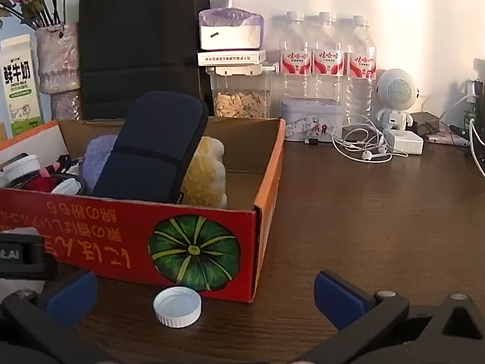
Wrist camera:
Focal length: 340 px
[INFO] the white bottle cap at column 177, row 306 measured width: 3.1 cm.
[INFO] depth reading for the white bottle cap at column 177, row 306: 20.1 cm.
